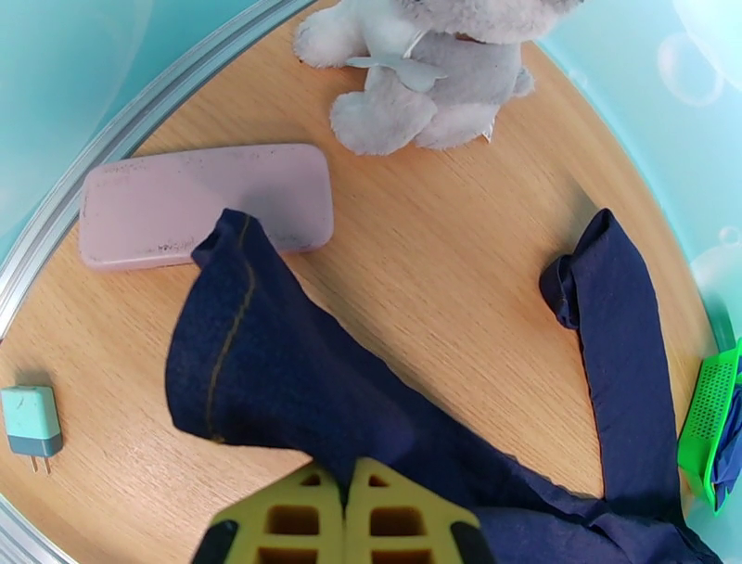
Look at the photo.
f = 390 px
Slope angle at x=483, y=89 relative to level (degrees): 85
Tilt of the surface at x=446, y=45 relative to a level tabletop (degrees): 52
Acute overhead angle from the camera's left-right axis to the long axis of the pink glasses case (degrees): 8
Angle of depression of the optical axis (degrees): 69
